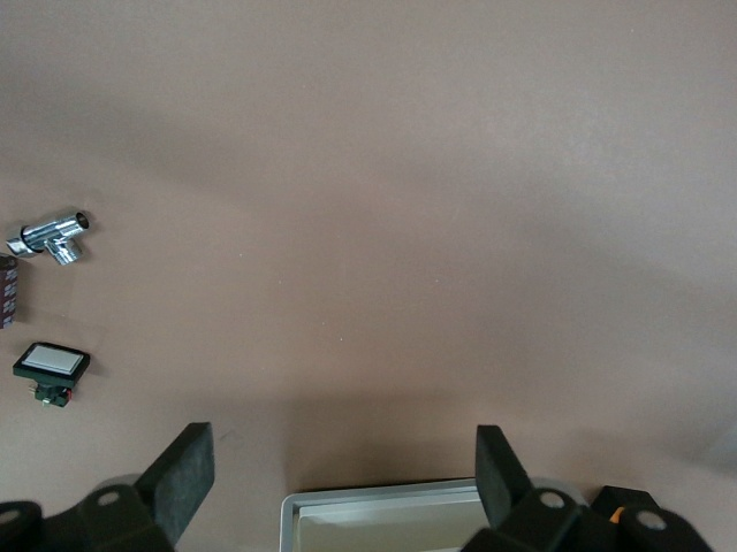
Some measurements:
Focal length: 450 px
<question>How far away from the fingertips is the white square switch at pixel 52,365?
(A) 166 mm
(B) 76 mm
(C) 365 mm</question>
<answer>C</answer>
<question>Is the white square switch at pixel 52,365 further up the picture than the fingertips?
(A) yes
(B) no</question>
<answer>A</answer>
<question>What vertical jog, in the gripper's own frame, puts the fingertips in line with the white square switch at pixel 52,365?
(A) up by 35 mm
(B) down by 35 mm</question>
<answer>B</answer>
